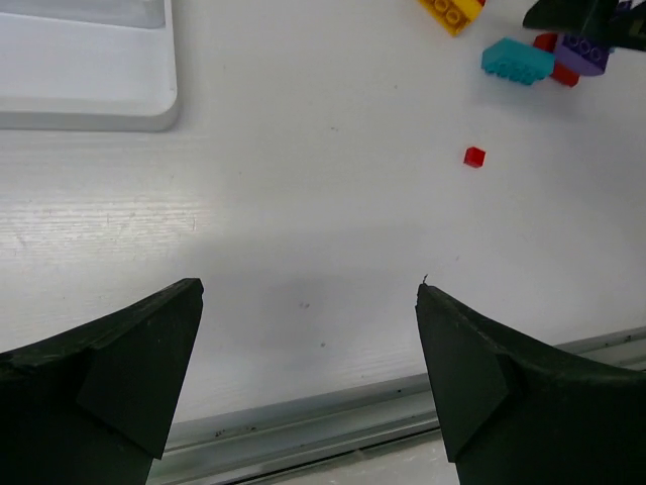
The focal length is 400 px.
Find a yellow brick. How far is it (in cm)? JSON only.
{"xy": [454, 14], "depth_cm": 37.5}
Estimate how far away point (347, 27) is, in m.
0.36
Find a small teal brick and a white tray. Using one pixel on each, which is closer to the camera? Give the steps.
Small teal brick: pixel (521, 63), depth ≈ 38.6 cm
White tray: pixel (71, 75), depth ≈ 29.0 cm
Compare the depths: 29.0 < 38.6
Answer: white tray
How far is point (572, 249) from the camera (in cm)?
44.6
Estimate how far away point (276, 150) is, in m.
0.34
